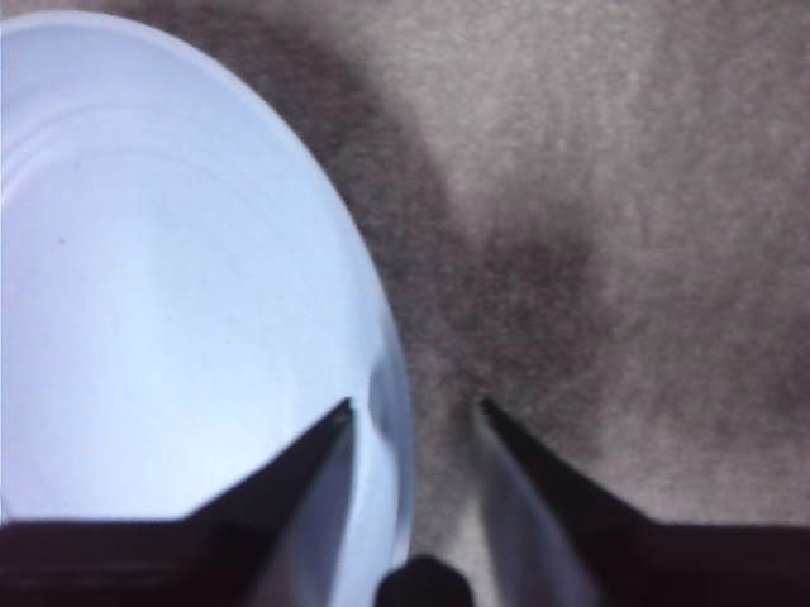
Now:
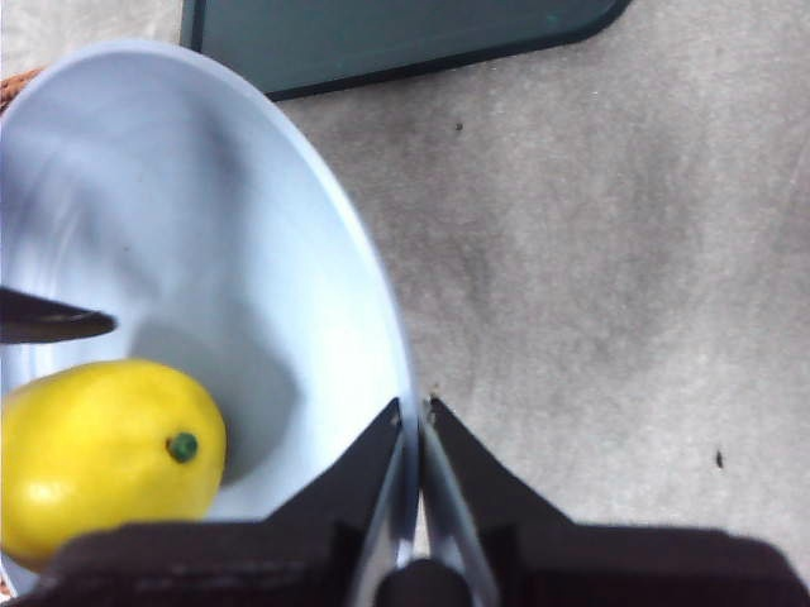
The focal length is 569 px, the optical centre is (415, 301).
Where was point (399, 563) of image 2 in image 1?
moved
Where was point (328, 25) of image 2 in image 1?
out of view
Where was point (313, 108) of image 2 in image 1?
out of view
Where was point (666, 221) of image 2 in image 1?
[594, 190]
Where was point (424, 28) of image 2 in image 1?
out of view
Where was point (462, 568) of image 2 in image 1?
on the gripper
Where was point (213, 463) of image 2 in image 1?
out of view
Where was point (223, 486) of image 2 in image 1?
out of view
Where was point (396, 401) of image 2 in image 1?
on the gripper
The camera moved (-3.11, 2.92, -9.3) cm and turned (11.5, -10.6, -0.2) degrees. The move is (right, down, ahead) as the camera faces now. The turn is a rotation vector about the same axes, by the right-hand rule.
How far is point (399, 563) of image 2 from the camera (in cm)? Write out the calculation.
In image 1: it moved, so can't triangulate
Depth by eye ≈ 11.5 cm
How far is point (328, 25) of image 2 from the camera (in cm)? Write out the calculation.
In image 1: out of view, so can't triangulate
Depth by eye ≈ 29.6 cm
